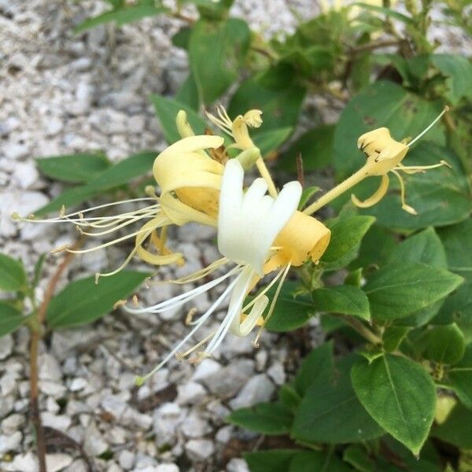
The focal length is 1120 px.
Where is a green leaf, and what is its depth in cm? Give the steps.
Location: (104, 181)
Opposite edges: (38, 214), (156, 154)
Size in the image = sqrt((156 - 38)**2 + (214 - 154)**2) = 132 px
Physical size ~ 3.6 cm
Depth = focal length * physical size / size in the image = 1120 * 3.6 / 132 = 30.5 cm
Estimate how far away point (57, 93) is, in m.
0.359
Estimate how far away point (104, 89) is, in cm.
36.4
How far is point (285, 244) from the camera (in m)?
0.207
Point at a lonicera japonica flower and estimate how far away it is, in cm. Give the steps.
Location: (247, 256)
Opposite edges: (141, 381), (293, 182)
Size in the image = sqrt((293 - 141)**2 + (381 - 182)**2) = 250 px
Physical size ~ 4.4 cm
Depth = focal length * physical size / size in the image = 1120 * 4.4 / 250 = 19.7 cm
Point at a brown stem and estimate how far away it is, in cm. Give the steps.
Location: (35, 359)
Opposite edges: (39, 470), (80, 239)
Size in the image = sqrt((80 - 39)**2 + (470 - 239)**2) = 235 px
Physical size ~ 6.0 cm
Depth = focal length * physical size / size in the image = 1120 * 6.0 / 235 = 28.6 cm
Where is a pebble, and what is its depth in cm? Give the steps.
Location: (230, 377)
Opposite edges: (208, 390), (253, 363)
Size in the image = sqrt((253 - 208)**2 + (390 - 363)**2) = 52 px
Physical size ~ 1.4 cm
Depth = focal length * physical size / size in the image = 1120 * 1.4 / 52 = 30.2 cm
